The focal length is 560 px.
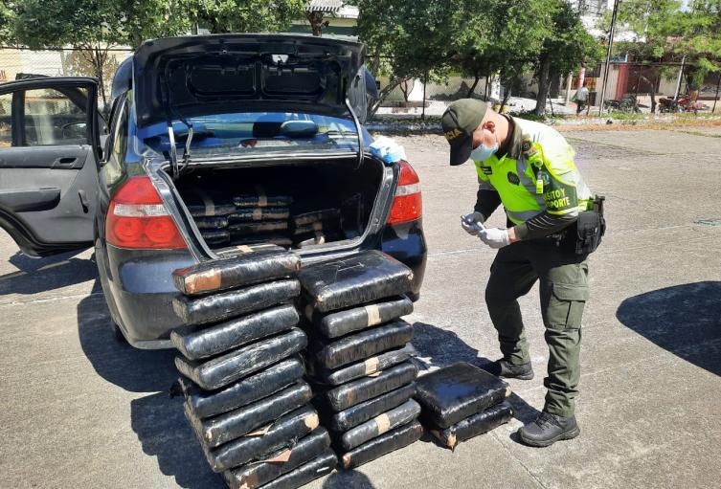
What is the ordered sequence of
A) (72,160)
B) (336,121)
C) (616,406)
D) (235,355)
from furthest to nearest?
(72,160), (336,121), (616,406), (235,355)

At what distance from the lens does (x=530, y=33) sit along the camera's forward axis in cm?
1486

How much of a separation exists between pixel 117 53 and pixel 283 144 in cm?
1964

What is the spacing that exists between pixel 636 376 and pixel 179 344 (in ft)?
8.98

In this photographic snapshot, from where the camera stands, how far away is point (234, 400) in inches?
93.2

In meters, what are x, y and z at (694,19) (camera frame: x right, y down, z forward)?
(13.62, -9.17, 22.88)

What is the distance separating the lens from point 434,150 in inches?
521

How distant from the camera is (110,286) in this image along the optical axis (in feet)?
9.96

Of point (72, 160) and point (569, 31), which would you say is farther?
point (569, 31)

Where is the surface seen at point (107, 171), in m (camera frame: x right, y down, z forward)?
(-1.55, -0.45, 3.45)

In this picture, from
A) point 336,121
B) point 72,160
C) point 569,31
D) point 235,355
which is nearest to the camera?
point 235,355

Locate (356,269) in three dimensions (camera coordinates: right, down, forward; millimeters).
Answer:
(-18, 120, 2699)

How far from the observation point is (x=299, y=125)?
3695 mm

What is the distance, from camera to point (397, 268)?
8.93ft

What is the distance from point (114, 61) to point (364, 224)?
17.2 meters

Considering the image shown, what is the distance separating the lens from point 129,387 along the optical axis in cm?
339

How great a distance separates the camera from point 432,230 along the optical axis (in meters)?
6.59

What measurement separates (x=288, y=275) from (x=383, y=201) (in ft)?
3.07

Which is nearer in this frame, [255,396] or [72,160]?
[255,396]

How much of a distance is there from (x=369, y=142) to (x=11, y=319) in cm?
307

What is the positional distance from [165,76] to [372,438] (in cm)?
244

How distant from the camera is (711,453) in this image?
2.78 metres
